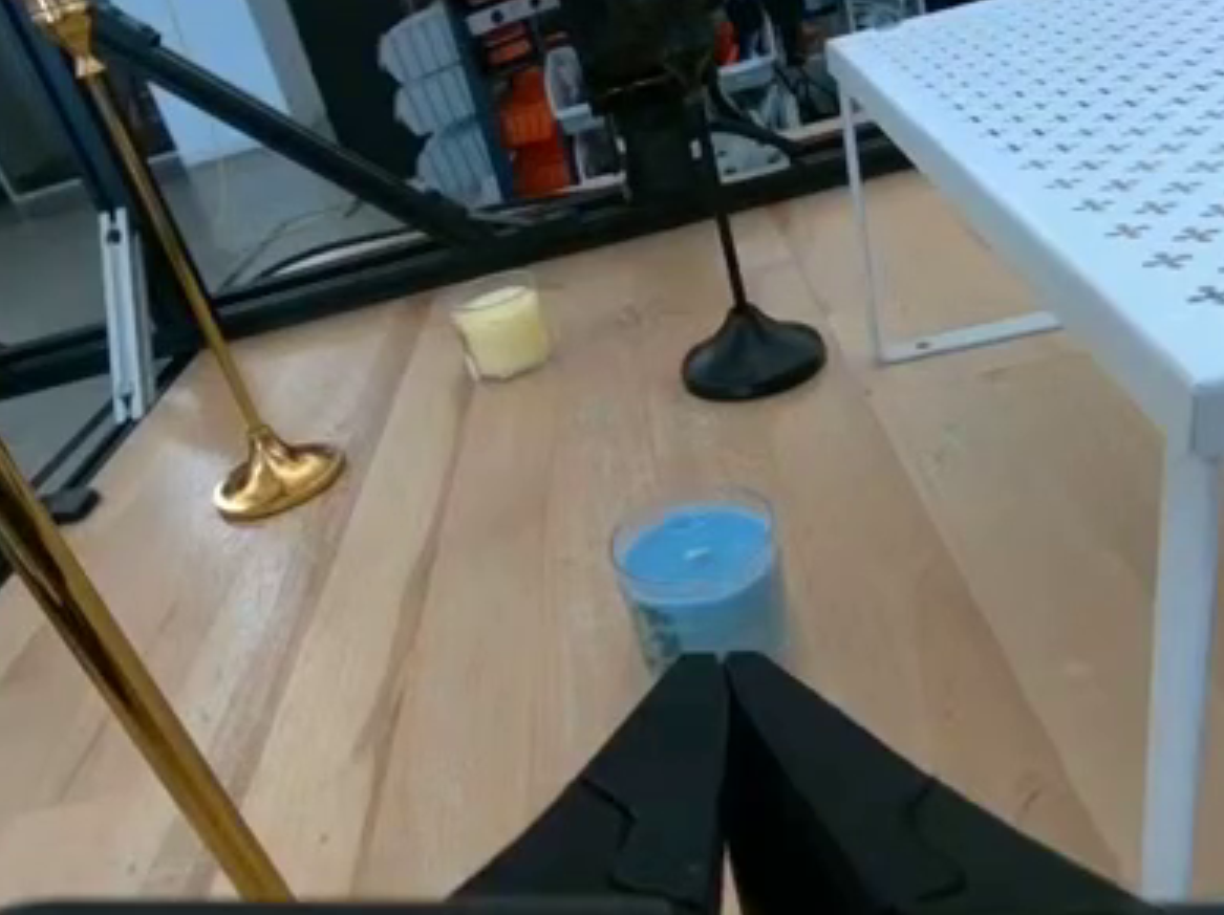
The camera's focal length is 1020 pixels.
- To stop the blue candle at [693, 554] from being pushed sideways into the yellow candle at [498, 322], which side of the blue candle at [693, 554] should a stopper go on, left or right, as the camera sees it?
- left
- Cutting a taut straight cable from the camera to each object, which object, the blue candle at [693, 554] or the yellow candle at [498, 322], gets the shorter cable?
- the blue candle
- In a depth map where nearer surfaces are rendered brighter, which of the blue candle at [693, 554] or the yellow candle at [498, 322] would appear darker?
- the yellow candle
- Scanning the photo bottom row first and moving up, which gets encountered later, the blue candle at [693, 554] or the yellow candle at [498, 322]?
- the yellow candle
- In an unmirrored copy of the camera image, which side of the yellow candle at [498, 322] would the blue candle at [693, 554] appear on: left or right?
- right
